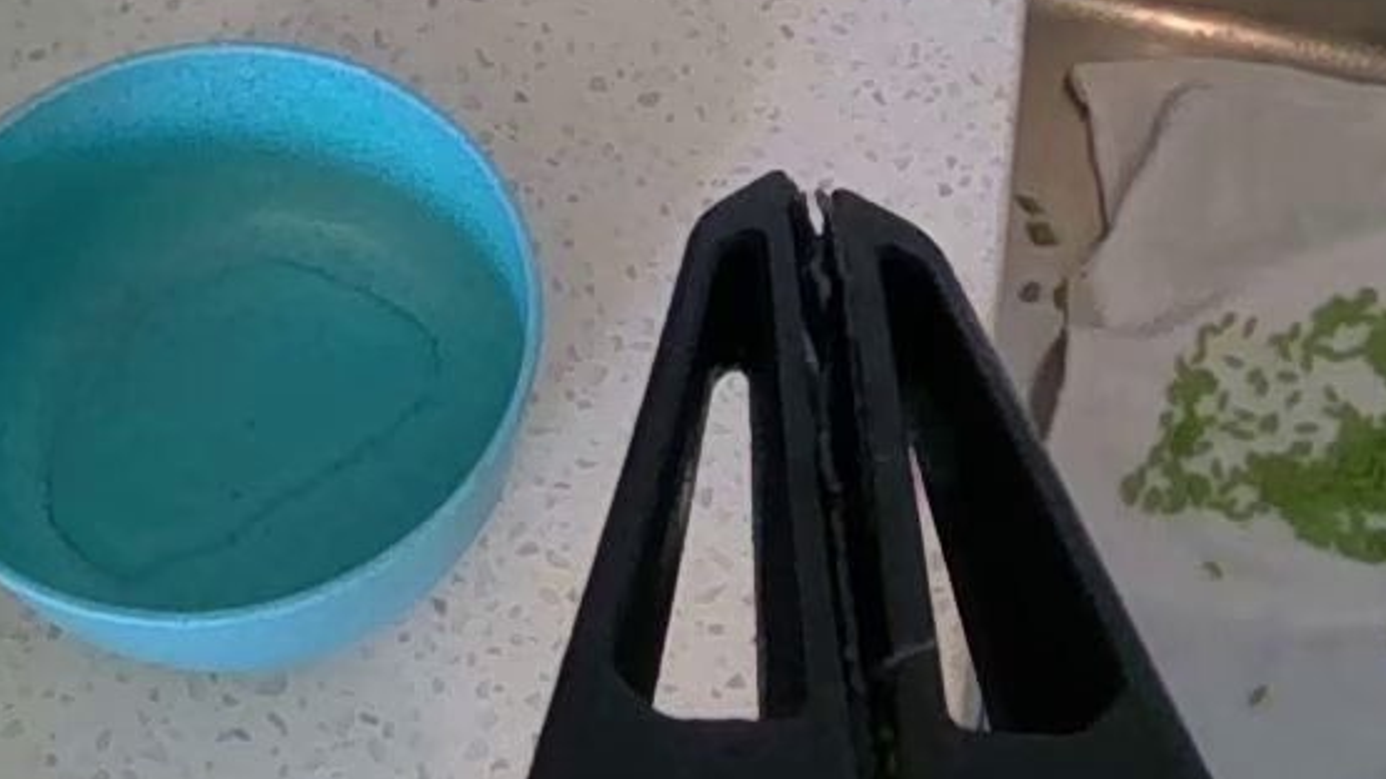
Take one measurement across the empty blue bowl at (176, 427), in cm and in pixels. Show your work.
Physical span ≈ 11.0 cm
Edges: (104, 646), (302, 51)
Apparent span = √((302 − 104)² + (646 − 51)²) = 627 px
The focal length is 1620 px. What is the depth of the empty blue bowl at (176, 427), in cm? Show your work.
Distance from the camera = focal length × physical span ÷ apparent span = 1620 × 11.0 ÷ 627 = 28.4 cm
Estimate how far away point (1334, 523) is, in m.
0.548
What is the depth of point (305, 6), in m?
0.369
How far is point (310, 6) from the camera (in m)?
0.369
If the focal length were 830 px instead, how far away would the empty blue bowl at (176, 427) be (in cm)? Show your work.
Distance from the camera = focal length × physical span ÷ apparent span = 830 × 11.0 ÷ 627 = 14.6 cm
